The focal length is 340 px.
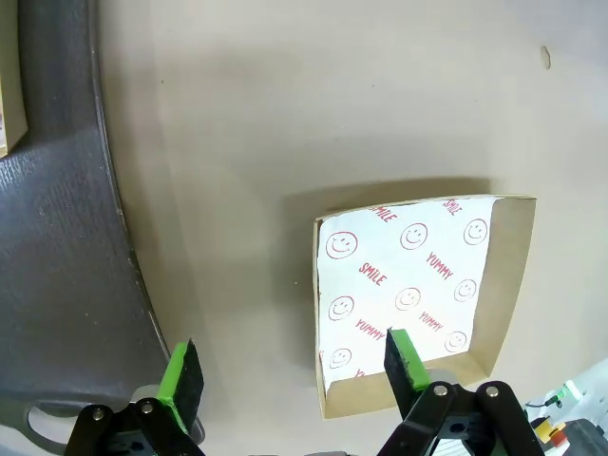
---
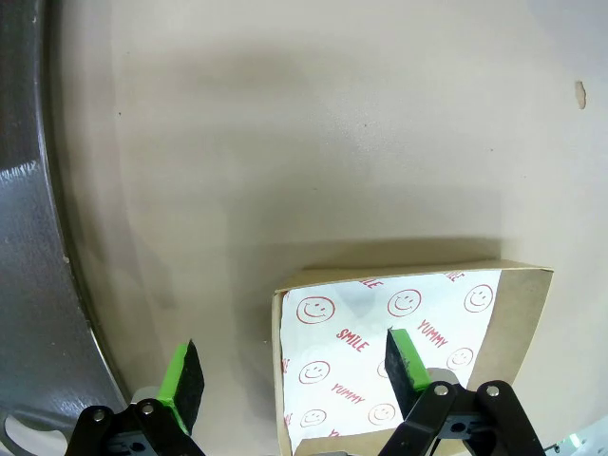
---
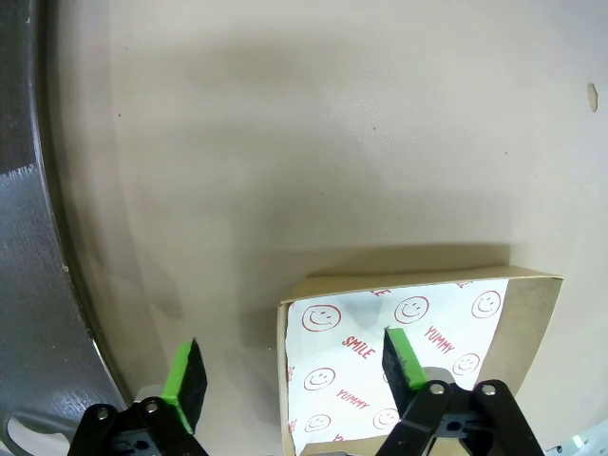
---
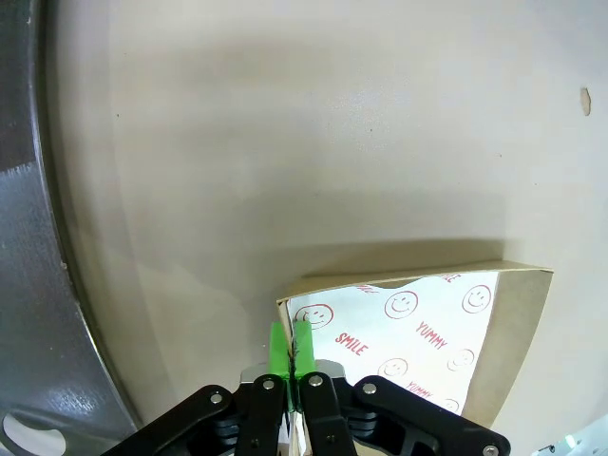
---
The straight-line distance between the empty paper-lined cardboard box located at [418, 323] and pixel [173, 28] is 7.1 inches.
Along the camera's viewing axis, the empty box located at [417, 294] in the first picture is 8.4 inches out.
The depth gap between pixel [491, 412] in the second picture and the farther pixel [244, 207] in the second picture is 2.9 inches.
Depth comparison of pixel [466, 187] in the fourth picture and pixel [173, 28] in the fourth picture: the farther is pixel [466, 187] in the fourth picture.
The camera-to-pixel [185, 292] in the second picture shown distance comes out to 6.4 inches.
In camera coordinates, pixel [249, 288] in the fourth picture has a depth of 6.4 inches.
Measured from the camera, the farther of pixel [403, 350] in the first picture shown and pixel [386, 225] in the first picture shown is pixel [386, 225] in the first picture shown.
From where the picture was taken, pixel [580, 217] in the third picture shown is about 6.2 inches away.
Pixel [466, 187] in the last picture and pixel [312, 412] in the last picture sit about 4.9 inches from each other.
